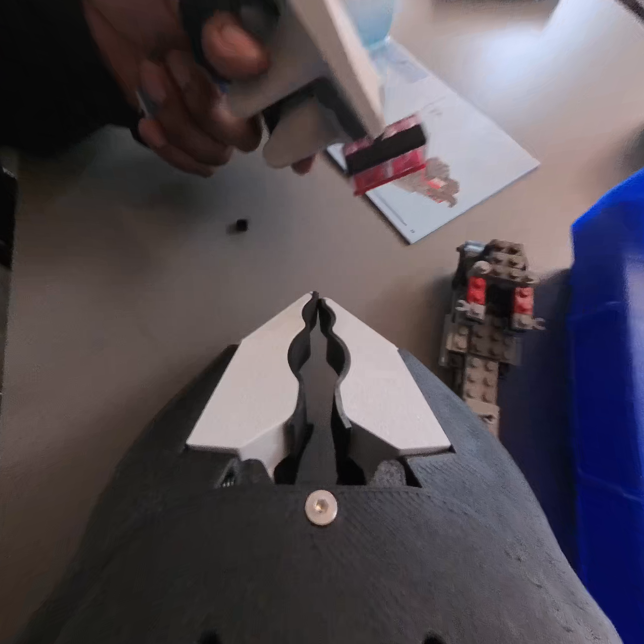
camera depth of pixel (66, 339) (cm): 17.7
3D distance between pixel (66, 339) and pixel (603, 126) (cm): 42.9
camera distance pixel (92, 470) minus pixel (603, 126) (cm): -6.6
